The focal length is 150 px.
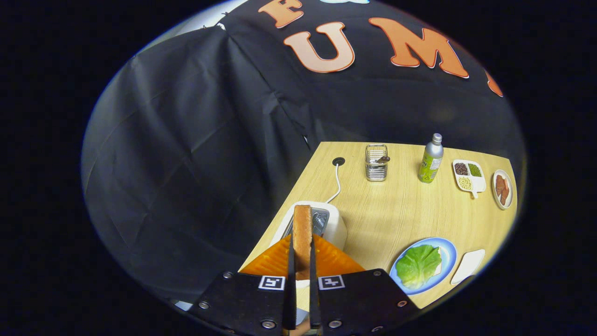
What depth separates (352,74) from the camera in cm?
50.0

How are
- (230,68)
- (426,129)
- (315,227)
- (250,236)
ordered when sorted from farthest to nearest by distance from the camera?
1. (250,236)
2. (230,68)
3. (426,129)
4. (315,227)

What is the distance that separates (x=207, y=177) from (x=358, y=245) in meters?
0.691

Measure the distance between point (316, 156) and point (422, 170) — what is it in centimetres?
47.1

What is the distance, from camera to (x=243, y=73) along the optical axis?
629mm

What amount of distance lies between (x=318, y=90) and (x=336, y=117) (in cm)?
20.4

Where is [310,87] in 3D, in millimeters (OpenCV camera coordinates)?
(37, -529, 695)

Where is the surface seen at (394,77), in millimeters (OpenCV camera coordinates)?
(360, -437, 404)

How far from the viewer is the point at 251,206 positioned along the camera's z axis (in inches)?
32.85

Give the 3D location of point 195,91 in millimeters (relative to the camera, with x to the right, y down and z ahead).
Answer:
(-521, -457, 492)

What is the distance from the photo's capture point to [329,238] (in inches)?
9.67

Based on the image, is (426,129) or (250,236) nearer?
(426,129)

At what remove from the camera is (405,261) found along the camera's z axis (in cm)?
24.5

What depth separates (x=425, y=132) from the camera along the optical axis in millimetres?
510

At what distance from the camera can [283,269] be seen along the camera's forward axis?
0.260ft

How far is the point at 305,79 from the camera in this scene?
0.656 meters

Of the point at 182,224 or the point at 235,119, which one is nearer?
the point at 182,224

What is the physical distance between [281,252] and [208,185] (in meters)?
0.684

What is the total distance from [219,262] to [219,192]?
0.456 m

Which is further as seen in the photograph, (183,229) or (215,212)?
(215,212)

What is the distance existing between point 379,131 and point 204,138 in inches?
34.16

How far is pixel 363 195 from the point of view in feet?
1.549

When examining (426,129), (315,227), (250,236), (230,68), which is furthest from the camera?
(250,236)
